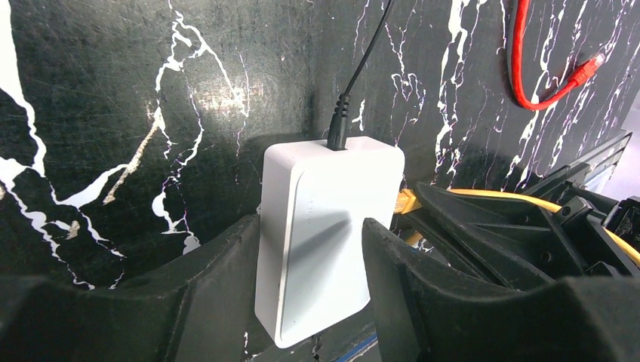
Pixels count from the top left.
distance gripper fingertips→the flat pale grey switch located at 324,233, in centimetres? Leave out the unit. 0.9
